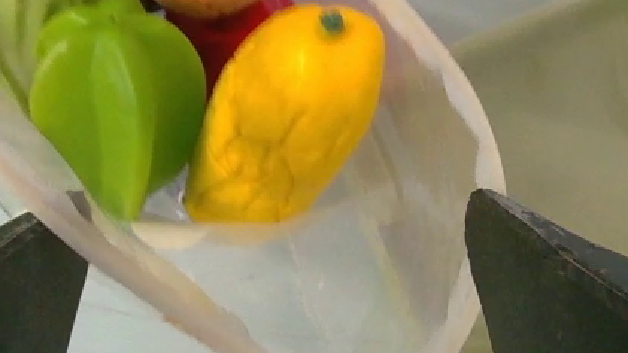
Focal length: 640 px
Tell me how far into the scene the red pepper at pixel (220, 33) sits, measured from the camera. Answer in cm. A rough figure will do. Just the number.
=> 22
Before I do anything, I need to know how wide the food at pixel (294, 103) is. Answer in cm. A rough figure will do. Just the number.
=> 5
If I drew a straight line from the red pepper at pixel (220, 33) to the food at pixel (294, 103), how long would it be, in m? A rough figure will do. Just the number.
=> 0.05
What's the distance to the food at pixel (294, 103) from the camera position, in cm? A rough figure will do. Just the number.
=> 18
